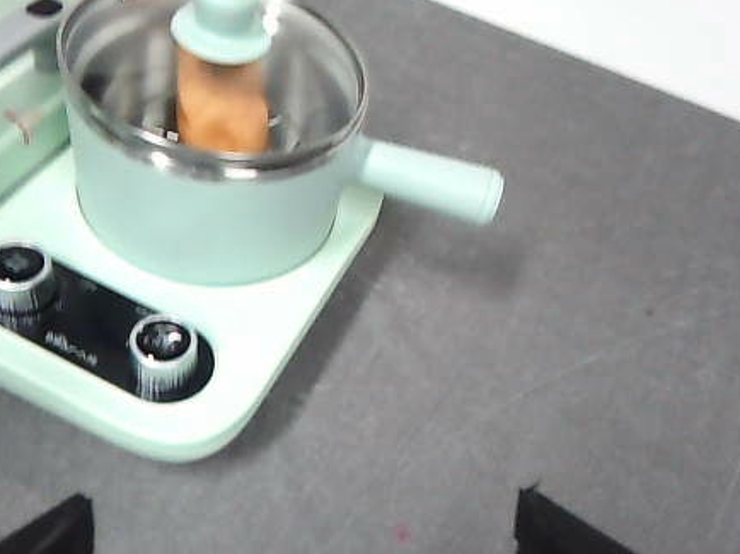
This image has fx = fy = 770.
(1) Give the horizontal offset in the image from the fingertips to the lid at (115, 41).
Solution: left: 10.3 centimetres
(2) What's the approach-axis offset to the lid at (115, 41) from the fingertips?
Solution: 34.9 centimetres
